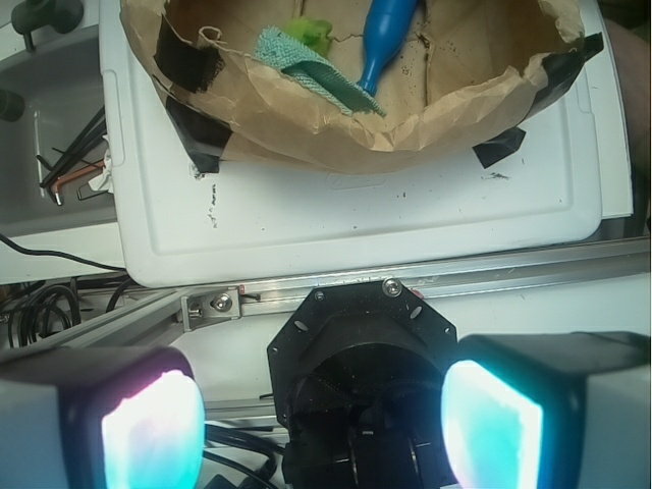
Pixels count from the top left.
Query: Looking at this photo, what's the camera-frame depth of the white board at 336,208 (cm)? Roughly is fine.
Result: Approx. 29 cm
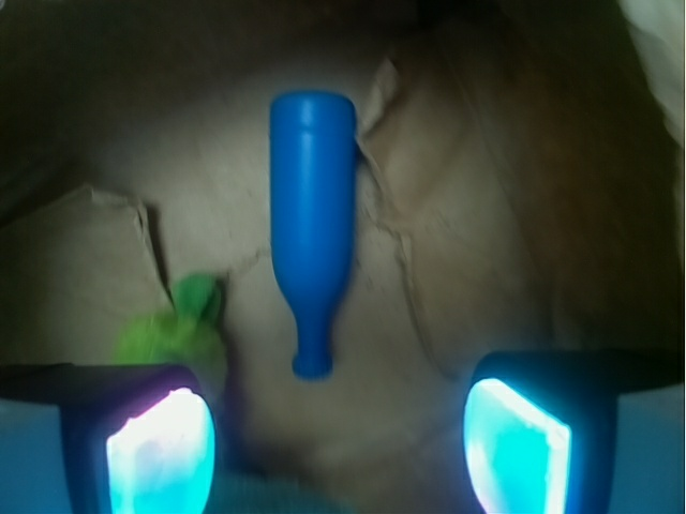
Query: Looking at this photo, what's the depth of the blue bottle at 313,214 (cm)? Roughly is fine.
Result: Approx. 13 cm
